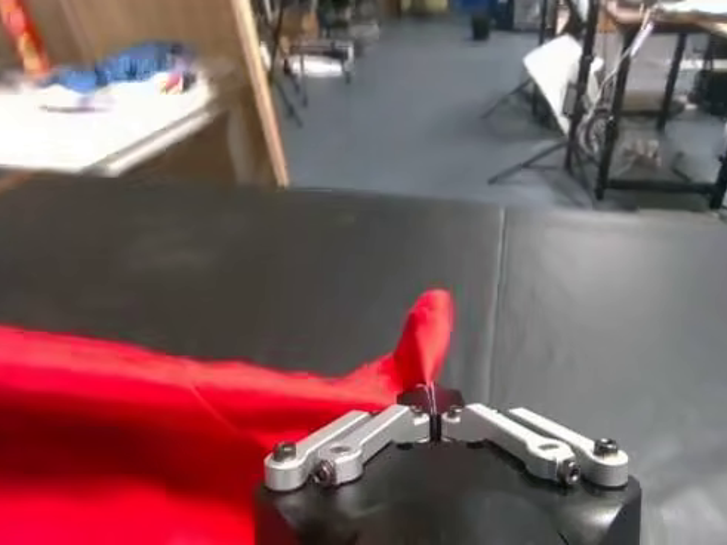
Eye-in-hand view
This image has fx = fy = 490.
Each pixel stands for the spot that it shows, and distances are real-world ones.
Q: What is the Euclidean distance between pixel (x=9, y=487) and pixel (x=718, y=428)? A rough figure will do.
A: 16 inches
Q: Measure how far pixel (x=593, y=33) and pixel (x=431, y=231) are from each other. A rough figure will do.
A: 74 inches
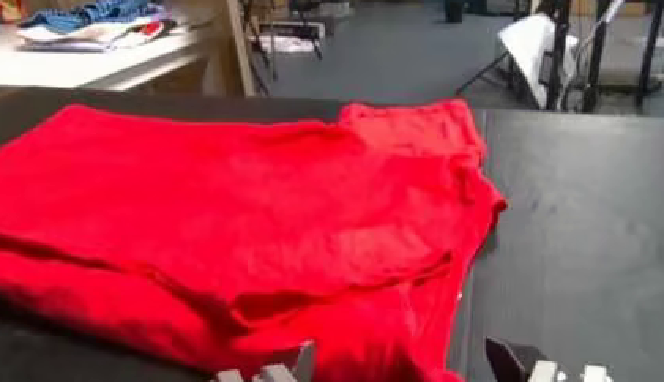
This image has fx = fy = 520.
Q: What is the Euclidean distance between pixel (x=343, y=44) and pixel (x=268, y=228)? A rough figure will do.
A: 185 inches
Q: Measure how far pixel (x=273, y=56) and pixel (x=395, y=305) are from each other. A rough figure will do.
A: 175 inches
